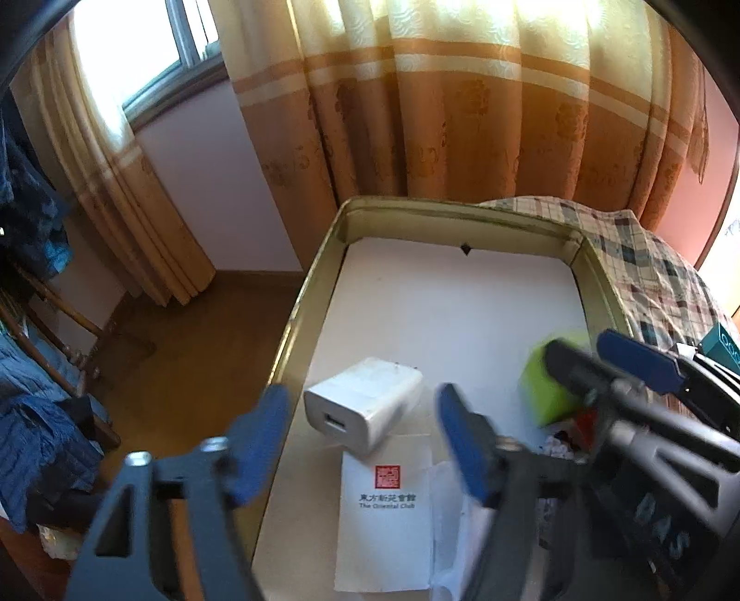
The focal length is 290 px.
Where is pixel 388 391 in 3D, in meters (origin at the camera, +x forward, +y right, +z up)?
(0.121, 0.011, -0.033)

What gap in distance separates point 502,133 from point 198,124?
79.6 centimetres

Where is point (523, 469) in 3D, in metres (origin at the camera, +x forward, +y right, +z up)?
(0.052, 0.039, -0.037)

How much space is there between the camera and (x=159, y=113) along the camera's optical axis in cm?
53.7

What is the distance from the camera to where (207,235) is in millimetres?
981

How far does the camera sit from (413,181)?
0.52m

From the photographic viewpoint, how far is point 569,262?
0.626 ft

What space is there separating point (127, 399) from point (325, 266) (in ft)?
4.23

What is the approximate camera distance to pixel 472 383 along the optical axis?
15.6cm

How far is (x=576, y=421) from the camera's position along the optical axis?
114mm

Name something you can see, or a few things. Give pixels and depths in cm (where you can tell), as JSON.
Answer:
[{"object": "gold tin tray", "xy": [301, 318]}, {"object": "white USB charger", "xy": [365, 405], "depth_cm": 10.9}]

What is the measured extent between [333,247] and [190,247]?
1.07m

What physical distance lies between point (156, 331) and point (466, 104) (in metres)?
1.43

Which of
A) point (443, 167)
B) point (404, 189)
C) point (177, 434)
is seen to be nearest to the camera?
point (443, 167)

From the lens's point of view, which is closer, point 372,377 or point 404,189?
point 372,377

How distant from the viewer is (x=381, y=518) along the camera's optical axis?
9.6cm

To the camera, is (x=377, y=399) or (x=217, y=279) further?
(x=217, y=279)

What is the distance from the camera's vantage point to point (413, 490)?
102 mm
